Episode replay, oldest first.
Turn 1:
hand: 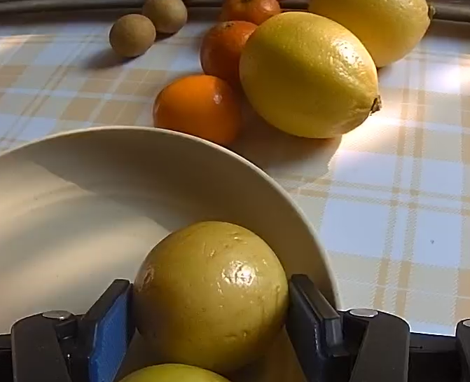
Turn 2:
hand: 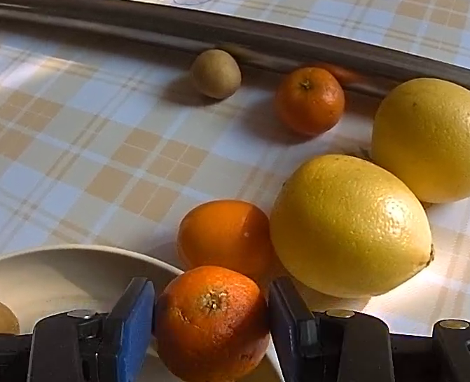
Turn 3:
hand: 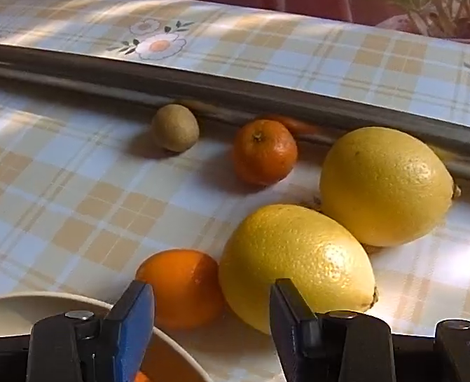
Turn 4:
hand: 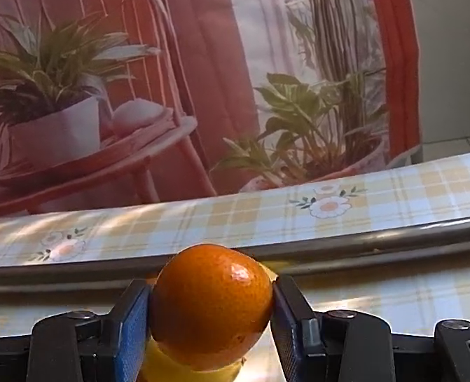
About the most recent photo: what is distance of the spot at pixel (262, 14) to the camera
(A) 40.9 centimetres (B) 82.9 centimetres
(B)
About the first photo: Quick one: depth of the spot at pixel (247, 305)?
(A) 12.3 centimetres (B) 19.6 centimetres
(A)
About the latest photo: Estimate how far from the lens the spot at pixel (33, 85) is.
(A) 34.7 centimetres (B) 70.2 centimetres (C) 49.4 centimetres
(B)
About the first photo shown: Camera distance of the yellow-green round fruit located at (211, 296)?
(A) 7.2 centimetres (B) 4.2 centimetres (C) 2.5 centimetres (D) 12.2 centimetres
(D)
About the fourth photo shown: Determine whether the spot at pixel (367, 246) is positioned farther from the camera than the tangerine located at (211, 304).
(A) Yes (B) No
(A)
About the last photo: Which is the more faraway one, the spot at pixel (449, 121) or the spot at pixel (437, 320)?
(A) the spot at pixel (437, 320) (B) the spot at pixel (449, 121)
(B)
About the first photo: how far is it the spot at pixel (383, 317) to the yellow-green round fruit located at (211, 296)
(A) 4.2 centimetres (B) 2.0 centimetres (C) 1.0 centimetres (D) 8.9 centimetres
(A)
